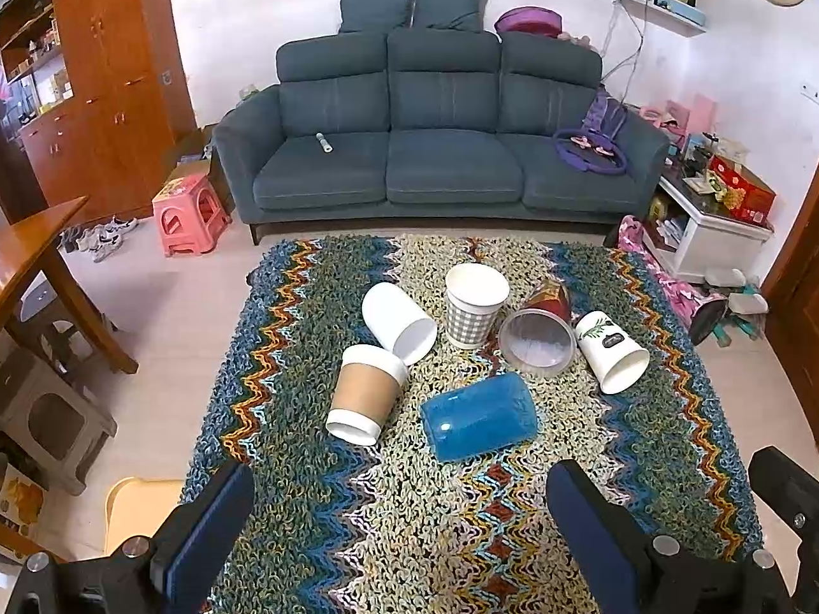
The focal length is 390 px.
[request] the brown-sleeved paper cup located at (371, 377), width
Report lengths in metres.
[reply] It measures about 0.059 m.
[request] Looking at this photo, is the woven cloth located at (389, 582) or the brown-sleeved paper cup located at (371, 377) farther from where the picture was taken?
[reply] The brown-sleeved paper cup, it's more distant.
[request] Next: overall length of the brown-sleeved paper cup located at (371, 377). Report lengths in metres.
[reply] I'd guess 0.098 m.
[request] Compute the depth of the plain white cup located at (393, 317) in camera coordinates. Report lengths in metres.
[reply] 0.424 m or so.
